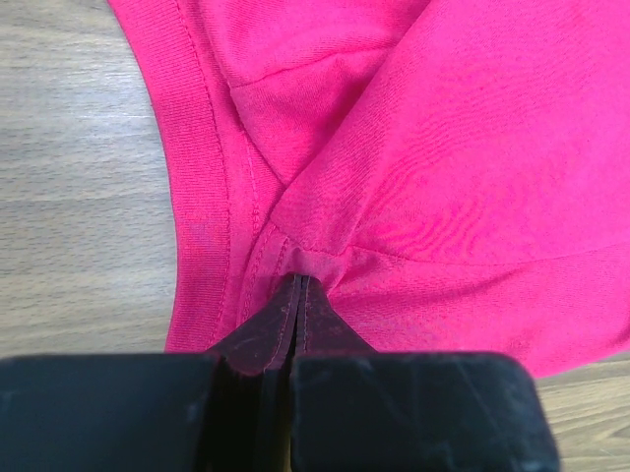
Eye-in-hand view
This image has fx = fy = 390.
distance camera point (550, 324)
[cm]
17.2 cm or so.
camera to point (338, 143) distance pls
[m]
Maybe 0.134 m.
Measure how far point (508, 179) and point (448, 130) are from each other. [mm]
33 mm or so.
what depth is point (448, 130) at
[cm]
It's 14.3 cm away.
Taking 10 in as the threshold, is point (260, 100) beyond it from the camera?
No
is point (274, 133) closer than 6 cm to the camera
No
